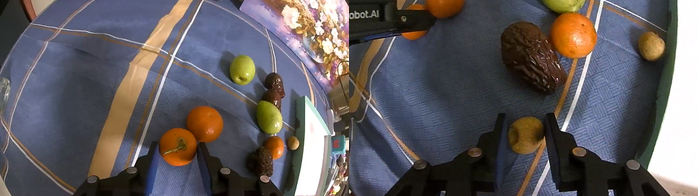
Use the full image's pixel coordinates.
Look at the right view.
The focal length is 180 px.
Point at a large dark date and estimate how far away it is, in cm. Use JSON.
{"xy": [532, 56], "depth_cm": 11.5}
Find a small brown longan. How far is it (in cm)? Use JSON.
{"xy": [526, 135], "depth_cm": 10.8}
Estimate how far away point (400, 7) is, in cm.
17.4
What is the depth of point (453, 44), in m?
0.150
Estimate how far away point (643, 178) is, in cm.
5.3
